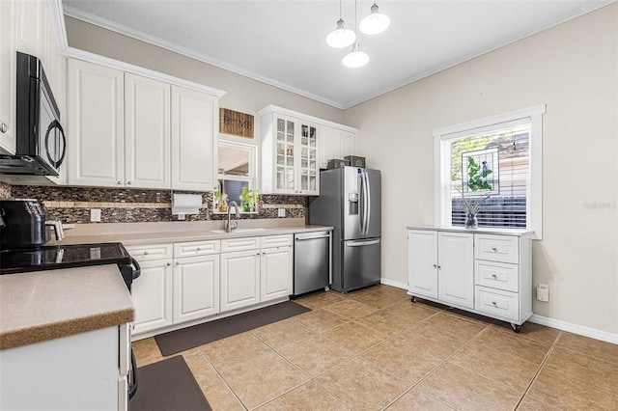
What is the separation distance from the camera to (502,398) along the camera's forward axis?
1.78m

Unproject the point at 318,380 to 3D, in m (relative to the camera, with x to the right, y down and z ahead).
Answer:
(0.06, 1.19, 1.97)

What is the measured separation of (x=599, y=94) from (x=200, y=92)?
379 cm

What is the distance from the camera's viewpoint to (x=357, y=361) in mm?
2209

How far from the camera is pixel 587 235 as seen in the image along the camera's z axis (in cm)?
263

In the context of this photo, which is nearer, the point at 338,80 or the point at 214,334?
the point at 214,334

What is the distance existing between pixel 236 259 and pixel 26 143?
6.77 feet

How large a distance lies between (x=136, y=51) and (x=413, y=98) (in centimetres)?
341

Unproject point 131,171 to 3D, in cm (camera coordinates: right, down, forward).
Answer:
(-164, -32, 268)

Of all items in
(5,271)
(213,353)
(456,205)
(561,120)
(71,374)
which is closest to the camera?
(71,374)

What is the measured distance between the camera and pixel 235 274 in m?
3.07

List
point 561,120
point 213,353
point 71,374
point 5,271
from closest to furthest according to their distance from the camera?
1. point 71,374
2. point 5,271
3. point 213,353
4. point 561,120

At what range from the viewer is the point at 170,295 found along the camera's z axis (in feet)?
8.71

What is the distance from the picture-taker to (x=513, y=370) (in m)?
2.07

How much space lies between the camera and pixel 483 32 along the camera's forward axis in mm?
2973

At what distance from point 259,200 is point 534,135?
322 cm

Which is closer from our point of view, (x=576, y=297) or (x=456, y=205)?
(x=576, y=297)

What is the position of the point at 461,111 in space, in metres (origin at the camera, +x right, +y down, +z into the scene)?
(1.85, -1.15, 3.53)

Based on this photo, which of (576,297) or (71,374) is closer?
(71,374)

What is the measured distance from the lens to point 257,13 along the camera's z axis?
2.71 metres

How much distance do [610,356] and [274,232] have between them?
3113mm

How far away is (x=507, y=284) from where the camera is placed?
9.07 ft

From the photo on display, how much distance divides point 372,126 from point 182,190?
2.99 metres
